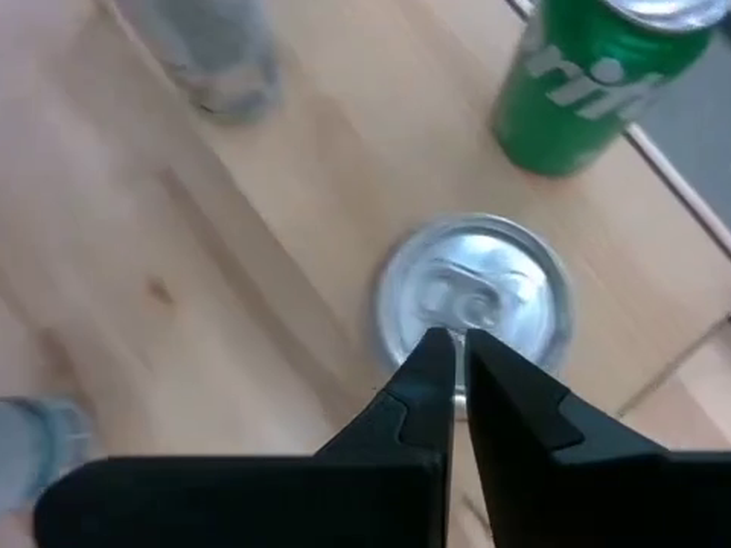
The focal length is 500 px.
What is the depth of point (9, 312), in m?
0.29
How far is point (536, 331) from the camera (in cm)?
25.5
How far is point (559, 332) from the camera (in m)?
0.26
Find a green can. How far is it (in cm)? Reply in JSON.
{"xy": [605, 47], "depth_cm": 17.1}
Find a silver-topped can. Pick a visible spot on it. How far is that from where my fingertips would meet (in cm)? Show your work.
Where the fingertips would meet: at (470, 355), depth ≈ 10.9 cm
Silver-topped can: at (474, 276), depth ≈ 25.6 cm
Ahead = object depth - fingertip depth = 25.6 - 10.9 = 14.7 cm
Right of the fingertips ≈ 1.6 cm
Down from the fingertips ≈ -1.6 cm
Total distance = √(ahead² + right² + down²) = √(14.7² + 1.6² + (-1.6)²) = 14.9 cm
